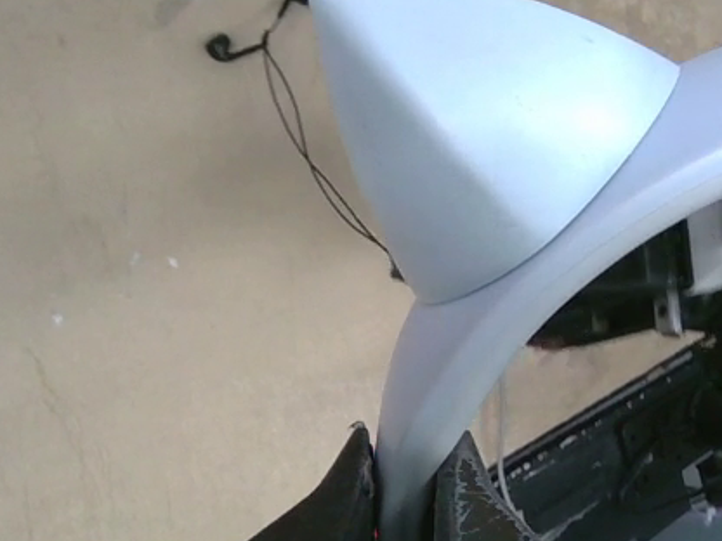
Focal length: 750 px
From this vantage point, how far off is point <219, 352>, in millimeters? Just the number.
488
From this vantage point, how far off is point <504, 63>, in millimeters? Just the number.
95
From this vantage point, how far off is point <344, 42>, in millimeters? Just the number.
100
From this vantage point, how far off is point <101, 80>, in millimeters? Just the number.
461
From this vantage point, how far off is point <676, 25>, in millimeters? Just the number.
616
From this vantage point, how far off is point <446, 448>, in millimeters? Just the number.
111
